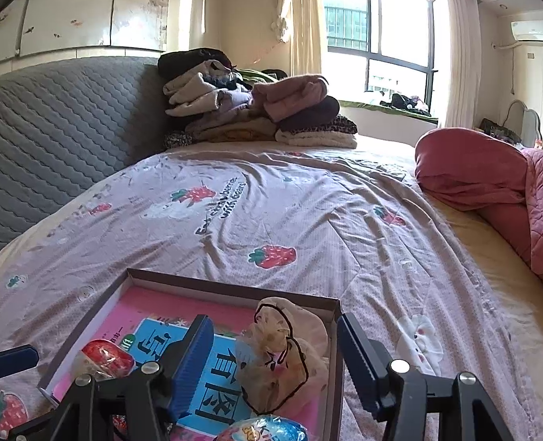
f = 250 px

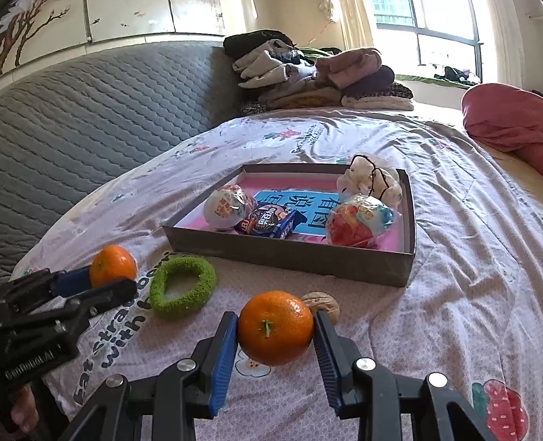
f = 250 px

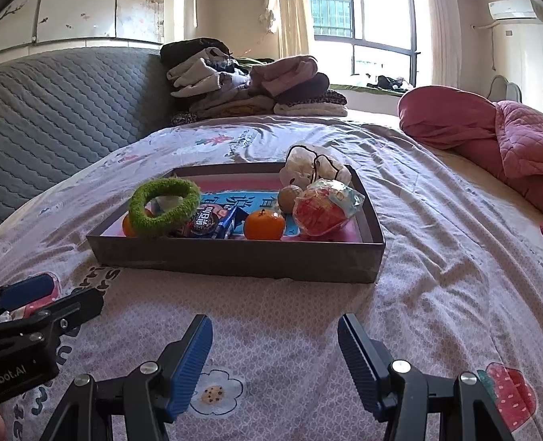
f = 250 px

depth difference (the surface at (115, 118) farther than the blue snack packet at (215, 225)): 65.2 cm
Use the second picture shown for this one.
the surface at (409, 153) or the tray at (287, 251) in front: the tray at (287, 251)
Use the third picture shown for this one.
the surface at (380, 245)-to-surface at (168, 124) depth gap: 108.7 cm
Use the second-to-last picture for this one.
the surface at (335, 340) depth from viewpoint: 8.7 cm
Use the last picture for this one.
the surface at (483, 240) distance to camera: 21.8 cm
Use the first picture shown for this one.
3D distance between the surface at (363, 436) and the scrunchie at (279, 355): 11.4 cm
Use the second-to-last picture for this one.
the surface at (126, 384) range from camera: 5.8 cm
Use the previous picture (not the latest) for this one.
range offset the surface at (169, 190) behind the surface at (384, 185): 22.3 cm
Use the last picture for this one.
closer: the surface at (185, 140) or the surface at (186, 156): the surface at (186, 156)
